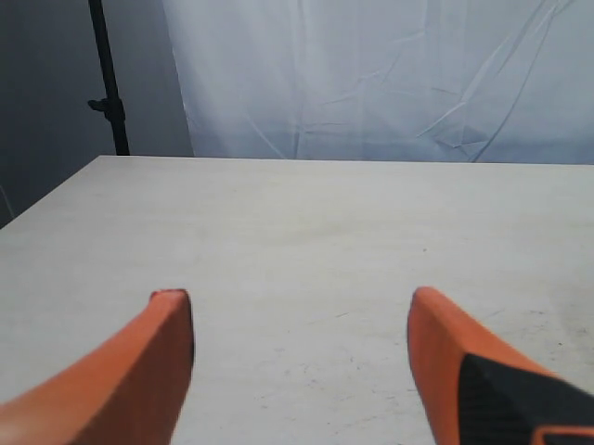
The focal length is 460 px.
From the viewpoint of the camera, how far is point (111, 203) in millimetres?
622

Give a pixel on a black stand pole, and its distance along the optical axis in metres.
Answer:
(108, 82), 0.785 metres

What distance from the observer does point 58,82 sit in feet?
3.13

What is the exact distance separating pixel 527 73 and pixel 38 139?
0.99 m

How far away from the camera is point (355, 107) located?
2.467ft

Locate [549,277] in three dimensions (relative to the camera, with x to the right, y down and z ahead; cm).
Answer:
(24.8, 7.5, 45.1)

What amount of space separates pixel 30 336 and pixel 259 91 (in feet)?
1.67

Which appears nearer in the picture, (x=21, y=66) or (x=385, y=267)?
(x=385, y=267)

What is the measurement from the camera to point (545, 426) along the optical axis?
0.202 ft

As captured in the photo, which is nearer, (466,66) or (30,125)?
(466,66)

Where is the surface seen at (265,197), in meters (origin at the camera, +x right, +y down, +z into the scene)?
(-0.041, -0.005, 0.623)

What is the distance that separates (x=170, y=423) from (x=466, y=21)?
69.8 cm

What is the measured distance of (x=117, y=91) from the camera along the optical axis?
80.0 cm

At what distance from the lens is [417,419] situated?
1.049 ft

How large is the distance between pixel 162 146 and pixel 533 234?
0.64m

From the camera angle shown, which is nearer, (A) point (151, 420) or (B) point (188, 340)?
(A) point (151, 420)

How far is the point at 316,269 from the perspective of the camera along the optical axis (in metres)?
0.48

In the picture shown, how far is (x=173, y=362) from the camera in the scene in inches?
4.03
